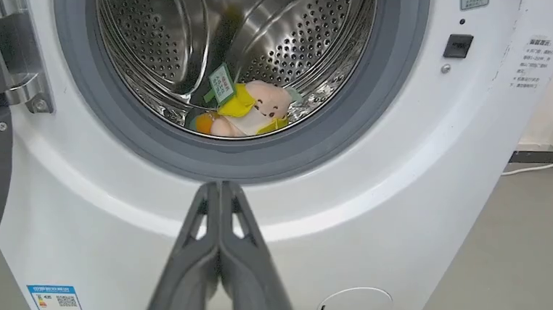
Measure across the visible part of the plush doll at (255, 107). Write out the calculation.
Physical size ≈ 16.6 cm
Edge pixels: (193, 119), (298, 99)
Apparent size = sqrt((298 - 193)^2 + (119 - 99)^2) = 107 px
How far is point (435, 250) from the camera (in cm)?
46.9
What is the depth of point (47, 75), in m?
0.350
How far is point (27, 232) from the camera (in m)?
0.448
